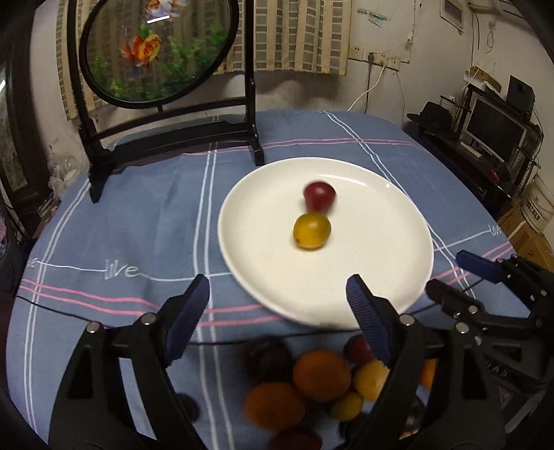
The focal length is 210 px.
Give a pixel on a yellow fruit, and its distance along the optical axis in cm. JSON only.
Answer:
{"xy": [311, 231], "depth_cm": 21.6}

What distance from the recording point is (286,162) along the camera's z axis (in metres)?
0.31

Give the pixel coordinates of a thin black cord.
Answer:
(62, 313)

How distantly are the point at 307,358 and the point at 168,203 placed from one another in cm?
26.8

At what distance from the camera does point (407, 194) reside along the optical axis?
303 millimetres

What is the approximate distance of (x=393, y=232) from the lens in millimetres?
254

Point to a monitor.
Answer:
(494, 128)

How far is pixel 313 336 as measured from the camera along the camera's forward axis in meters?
0.17

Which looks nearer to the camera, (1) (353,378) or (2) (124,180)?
(1) (353,378)

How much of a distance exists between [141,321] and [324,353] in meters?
0.12

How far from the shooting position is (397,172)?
0.34 meters

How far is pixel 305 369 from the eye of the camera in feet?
0.40

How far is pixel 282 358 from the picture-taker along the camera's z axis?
144 mm

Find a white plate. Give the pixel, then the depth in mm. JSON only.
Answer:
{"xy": [374, 277], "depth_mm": 208}

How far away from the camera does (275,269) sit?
8.47 inches

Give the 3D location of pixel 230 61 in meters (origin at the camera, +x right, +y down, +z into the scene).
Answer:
(-0.207, -0.703, 0.739)

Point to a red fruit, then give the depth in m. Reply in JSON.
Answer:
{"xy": [320, 196], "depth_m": 0.247}

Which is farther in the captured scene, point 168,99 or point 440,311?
point 168,99

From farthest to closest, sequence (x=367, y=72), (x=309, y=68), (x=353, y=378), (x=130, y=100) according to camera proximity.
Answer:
1. (x=367, y=72)
2. (x=309, y=68)
3. (x=130, y=100)
4. (x=353, y=378)

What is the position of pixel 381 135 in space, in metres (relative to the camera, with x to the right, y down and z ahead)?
(0.255, -0.207, 0.446)

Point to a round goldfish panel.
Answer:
(156, 52)

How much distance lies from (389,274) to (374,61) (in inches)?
45.68

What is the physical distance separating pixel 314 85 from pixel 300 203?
90.8 centimetres
